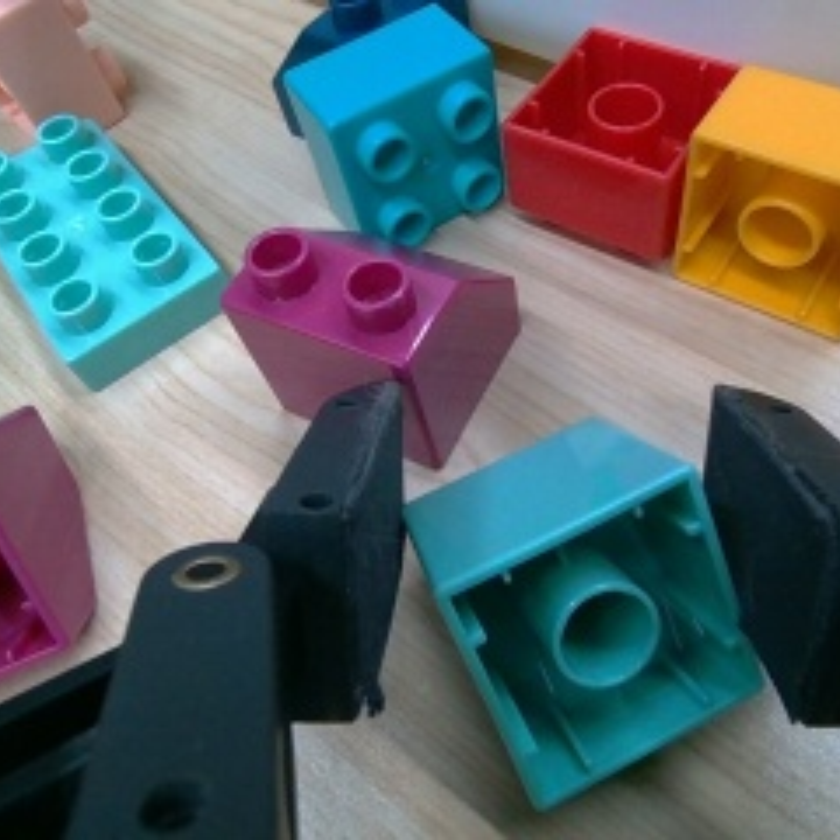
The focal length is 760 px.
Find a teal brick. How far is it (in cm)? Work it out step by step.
Pixel: (113, 271)
Opposite edges: (17, 286), (159, 197)
Span in the image = sqrt((159 - 17)**2 + (286 - 197)**2) = 168 px
Real span ~ 3.1 cm
Depth = focal length * real span / span in the image = 760 * 3.1 / 168 = 14.0 cm
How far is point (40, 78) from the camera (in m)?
0.164
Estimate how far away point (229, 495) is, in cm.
12.5
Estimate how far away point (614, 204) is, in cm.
12.8
